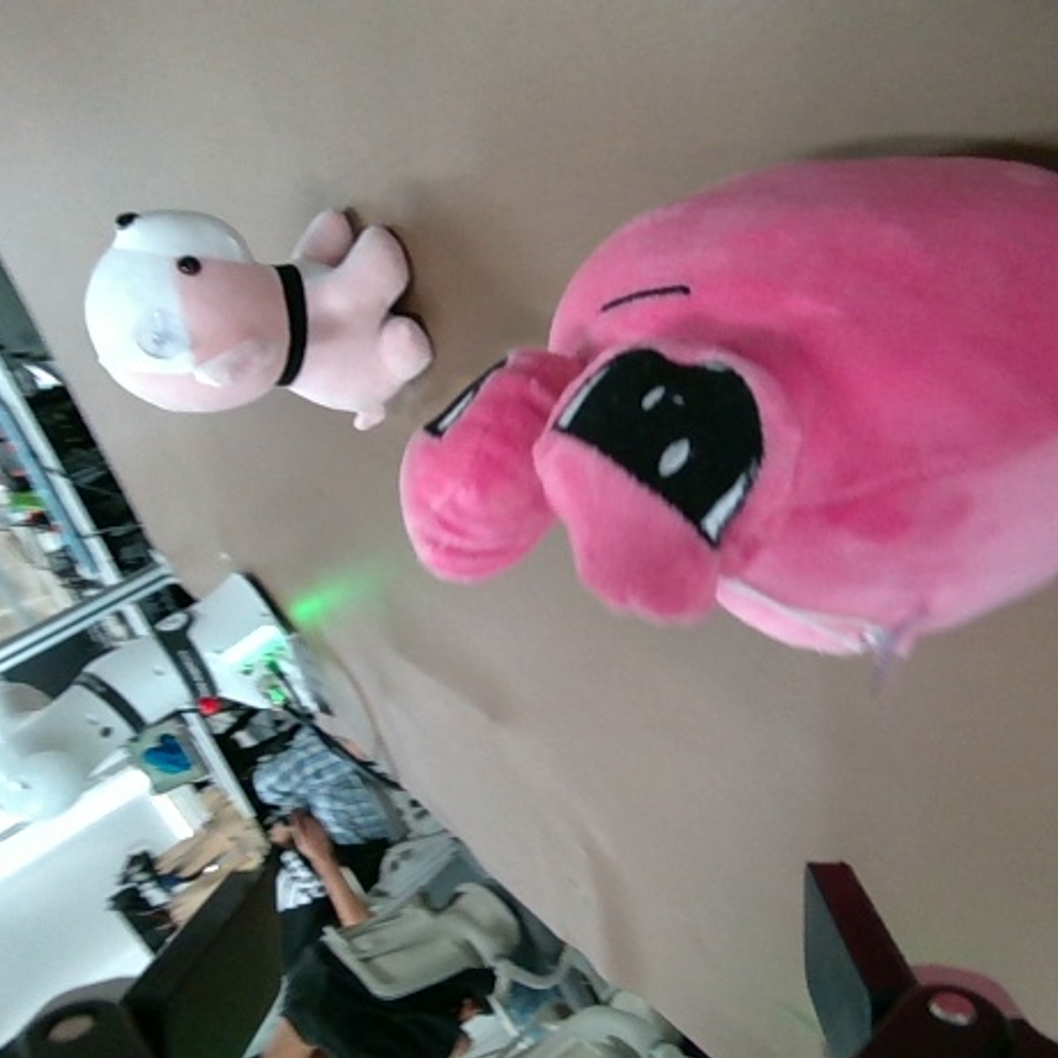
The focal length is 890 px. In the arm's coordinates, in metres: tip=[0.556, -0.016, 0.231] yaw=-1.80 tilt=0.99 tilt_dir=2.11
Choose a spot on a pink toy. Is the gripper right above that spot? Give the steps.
Pink toy: at (842, 401)
Going straight down, the gripper lands at: (856, 612)
Offset right in the image ~ -0.014 m
Offset up in the image ~ 0.053 m
Image right, in the arm's axes = (cos(yaw), sin(yaw)) = (cos(-1.80), sin(-1.80)) = (-0.227, -0.974)
Image up, in the arm's axes = (-sin(yaw), cos(yaw)) = (0.974, -0.227)
Move = offset right * image right + offset up * image up = -0.014 * (-0.227, -0.974) + 0.053 * (0.974, -0.227) = (0.055, 0.002) m
Target = tip + move = (0.556, -0.016) + (0.055, 0.002) = (0.611, -0.014) m
Distance to move = sqrt(0.055**2 + 0.002**2) = 0.055 m
Lined up (within 0.02 m)? 0.055 >= 0.02, so no
